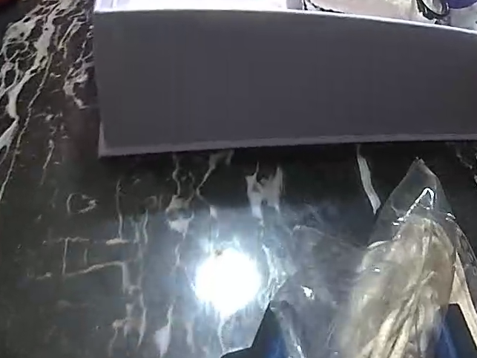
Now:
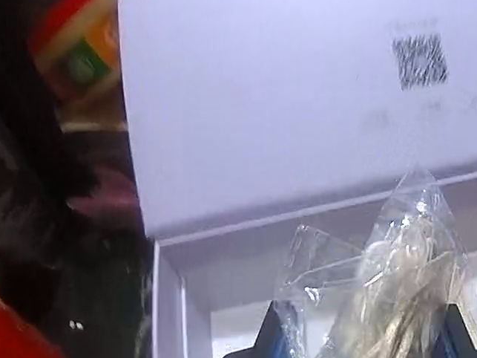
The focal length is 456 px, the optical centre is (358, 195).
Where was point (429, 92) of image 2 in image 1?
out of view
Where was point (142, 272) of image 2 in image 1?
out of view
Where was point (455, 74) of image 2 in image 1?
out of view
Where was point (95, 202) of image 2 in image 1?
out of view
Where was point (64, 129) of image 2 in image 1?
out of view
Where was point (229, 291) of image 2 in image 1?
out of view
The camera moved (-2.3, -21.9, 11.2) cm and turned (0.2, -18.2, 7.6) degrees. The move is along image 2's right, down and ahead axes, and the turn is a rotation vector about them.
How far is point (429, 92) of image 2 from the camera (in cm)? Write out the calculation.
In image 1: out of view, so can't triangulate
Depth: about 16.4 cm
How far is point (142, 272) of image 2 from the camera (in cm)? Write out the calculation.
In image 1: out of view, so can't triangulate
Depth: about 21.3 cm
